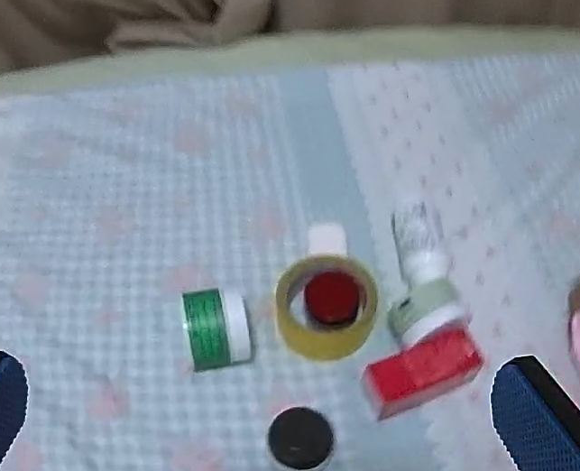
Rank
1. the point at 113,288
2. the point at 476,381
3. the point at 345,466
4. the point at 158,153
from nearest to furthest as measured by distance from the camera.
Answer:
the point at 345,466, the point at 476,381, the point at 113,288, the point at 158,153

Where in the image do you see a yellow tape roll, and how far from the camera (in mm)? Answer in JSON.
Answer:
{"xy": [325, 346], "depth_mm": 501}

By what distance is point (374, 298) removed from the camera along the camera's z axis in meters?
0.515

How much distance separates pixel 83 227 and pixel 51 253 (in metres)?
0.048

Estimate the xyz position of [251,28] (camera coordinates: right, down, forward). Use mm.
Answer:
(-60, -327, 835)

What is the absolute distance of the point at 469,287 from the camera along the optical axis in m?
0.556

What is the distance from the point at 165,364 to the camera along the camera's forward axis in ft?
1.645

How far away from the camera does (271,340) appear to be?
0.522 metres

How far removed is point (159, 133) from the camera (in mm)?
699

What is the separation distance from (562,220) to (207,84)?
506 millimetres

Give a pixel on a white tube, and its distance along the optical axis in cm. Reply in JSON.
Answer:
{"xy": [425, 263], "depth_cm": 53.6}

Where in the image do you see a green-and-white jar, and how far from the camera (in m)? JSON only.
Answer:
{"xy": [215, 327], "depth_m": 0.464}

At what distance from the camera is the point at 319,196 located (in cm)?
63.7

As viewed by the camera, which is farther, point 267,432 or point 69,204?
point 69,204

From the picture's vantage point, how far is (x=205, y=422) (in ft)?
1.529

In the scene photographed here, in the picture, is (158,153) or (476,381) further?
(158,153)

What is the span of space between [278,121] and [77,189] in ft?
0.892

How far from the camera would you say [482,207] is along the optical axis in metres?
0.623

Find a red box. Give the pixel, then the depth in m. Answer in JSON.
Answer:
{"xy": [425, 373], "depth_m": 0.462}

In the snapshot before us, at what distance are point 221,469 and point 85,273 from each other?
256 mm

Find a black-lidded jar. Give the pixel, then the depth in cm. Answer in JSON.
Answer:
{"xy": [300, 440], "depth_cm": 42.1}

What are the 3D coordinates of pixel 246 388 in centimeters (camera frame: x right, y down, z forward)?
(-3.8, 13.9, 48.9)
